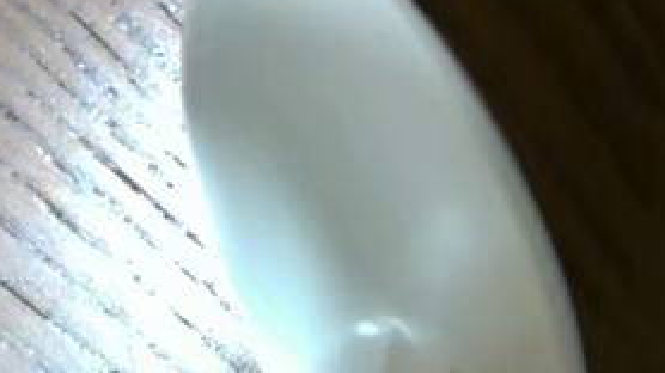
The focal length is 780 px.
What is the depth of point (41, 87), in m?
0.068
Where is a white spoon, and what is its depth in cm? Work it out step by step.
Position in the image: (388, 254)
Edge pixels: (257, 358), (541, 226)
Apparent size = √((541 − 257)² + (358 − 226)²) = 313 px
True size ≈ 3.2 cm
Distance = focal length × true size / apparent size = 780 × 3.2 / 313 = 8.0 cm
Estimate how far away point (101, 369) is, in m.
0.083
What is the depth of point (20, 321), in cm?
8.1
